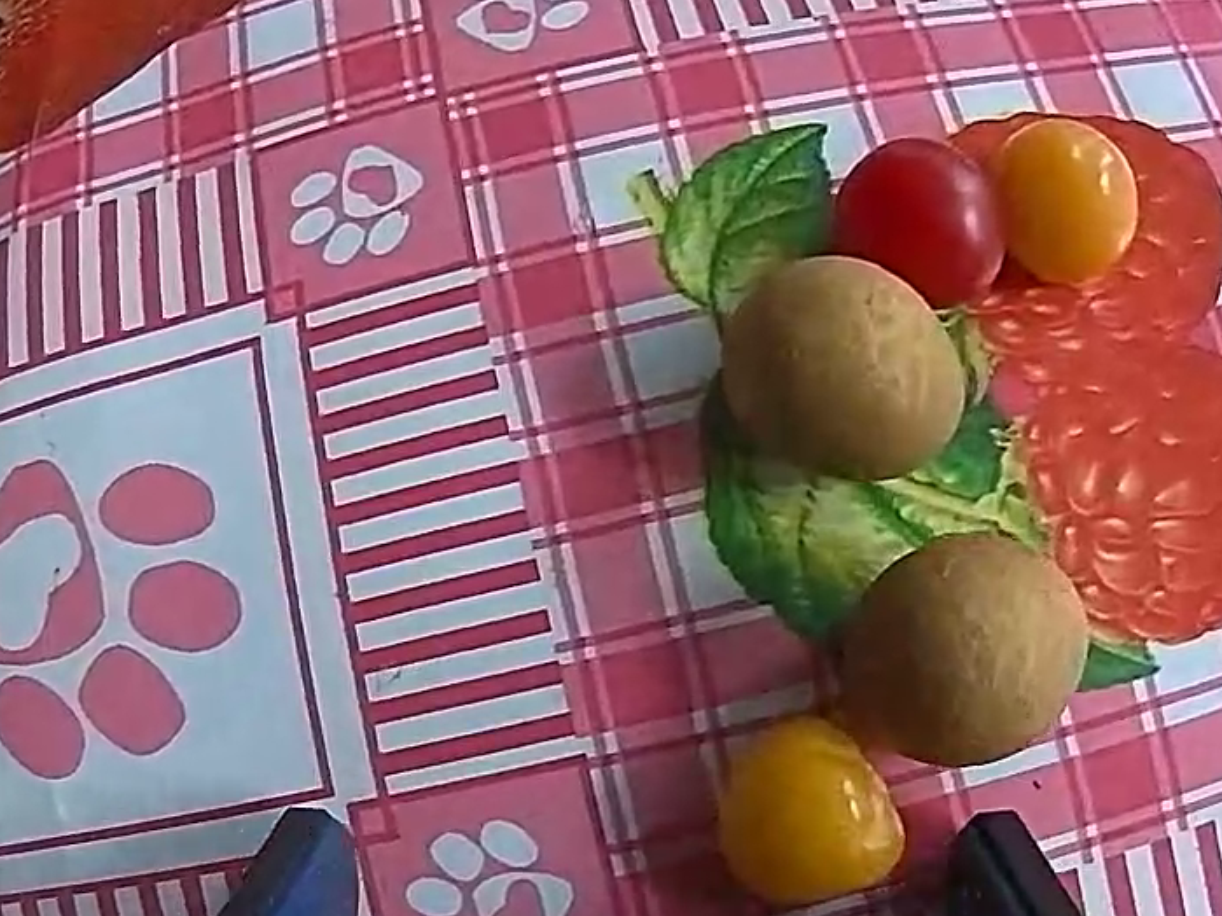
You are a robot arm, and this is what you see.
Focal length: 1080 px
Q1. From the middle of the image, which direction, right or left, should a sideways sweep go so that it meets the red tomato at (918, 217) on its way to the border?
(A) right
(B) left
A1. (A)

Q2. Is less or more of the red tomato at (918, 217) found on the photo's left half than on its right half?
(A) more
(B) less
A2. (B)

